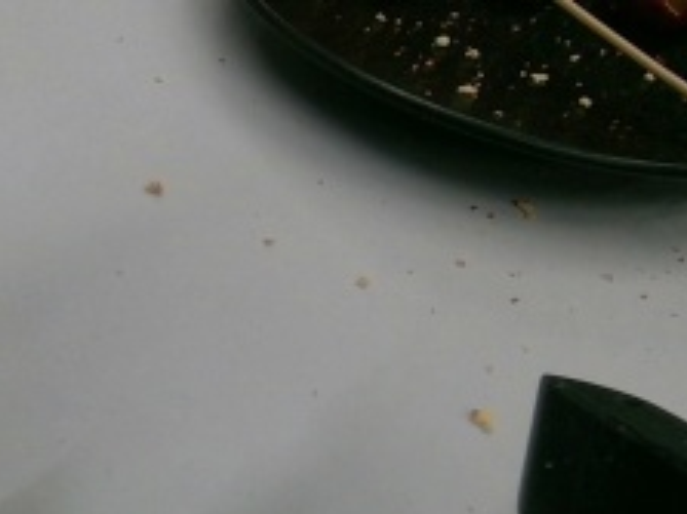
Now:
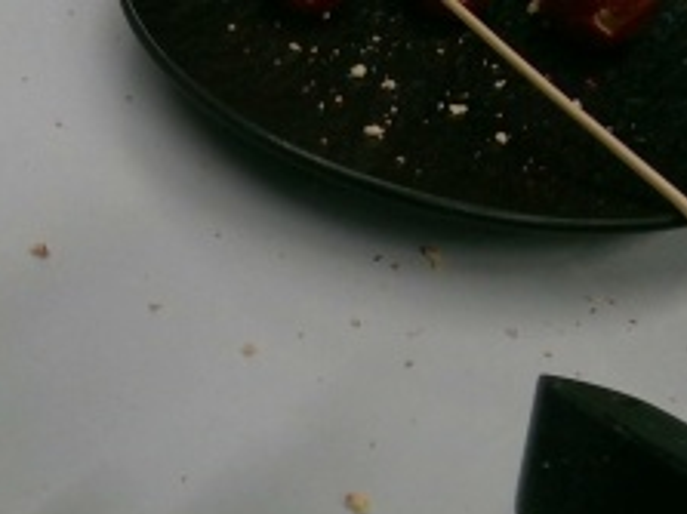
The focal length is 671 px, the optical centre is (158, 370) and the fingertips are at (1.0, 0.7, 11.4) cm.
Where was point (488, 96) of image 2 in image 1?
[566, 68]
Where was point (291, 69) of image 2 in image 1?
[380, 36]
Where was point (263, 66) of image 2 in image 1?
[355, 31]
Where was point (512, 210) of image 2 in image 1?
[611, 154]
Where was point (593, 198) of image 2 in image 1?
[685, 150]
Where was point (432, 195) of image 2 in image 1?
[532, 137]
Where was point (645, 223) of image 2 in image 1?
out of view
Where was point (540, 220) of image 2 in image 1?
[641, 163]
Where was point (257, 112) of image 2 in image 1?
[362, 65]
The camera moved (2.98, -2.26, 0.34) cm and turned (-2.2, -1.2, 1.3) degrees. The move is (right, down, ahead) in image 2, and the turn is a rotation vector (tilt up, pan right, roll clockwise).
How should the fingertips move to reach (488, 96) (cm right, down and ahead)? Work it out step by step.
In image 1: (566, 68)
Lens distortion: small
Corrected for the turn = (566, 68) rotated by (2.2, 1.2, -1.3) degrees = (586, 22)
Disparity in x = 586 - 488 = 98 px
Pixels from centre = 586 - 158 = 428 px
Depth = (focal length · move right - pixels from centre · move ahead) / disparity = (671 · 2.98 - 428 · 0.34) / 98 = (1999.58 - 145.52) / 98 = 1854.06 / 98 = 18.9 cm
Right of the camera = (x - centre x) · depth / focal length = (488 - 158) · 18.9 / 671 = 9.3 cm
Down from the camera = (y - centre y) · depth / focal length = (96 - 370) · 18.9 / 671 = -7.7 cm
Offset = (right, down, depth) - fingertips = (9.3, -7.7, 18.9) - (1.0, 0.7, 11.4) = (8.3, -8.4, 7.5) cm
Would the fingertips close on that exact spot? no
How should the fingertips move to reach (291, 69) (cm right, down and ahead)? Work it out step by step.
In image 1: (380, 36)
Lens distortion: small
Corrected for the turn = (380, 36) rotated by (2.2, 1.2, -1.3) degrees = (392, -5)
Disparity in x = 392 - 291 = 101 px
Pixels from centre = 392 - 158 = 234 px
Depth = (focal length · move right - pixels from centre · move ahead) / disparity = (671 · 2.98 - 234 · 0.34) / 101 = (1999.58 - 79.56) / 101 = 1920.02 / 101 = 19.0 cm
Right of the camera = (x - centre x) · depth / focal length = (291 - 158) · 19.0 / 671 = 3.8 cm
Down from the camera = (y - centre y) · depth / focal length = (69 - 370) · 19.0 / 671 = -8.5 cm
Offset = (right, down, depth) - fingertips = (3.8, -8.5, 19.0) - (1.0, 0.7, 11.4) = (2.8, -9.2, 7.6) cm
Would the fingertips close on that exact spot? no
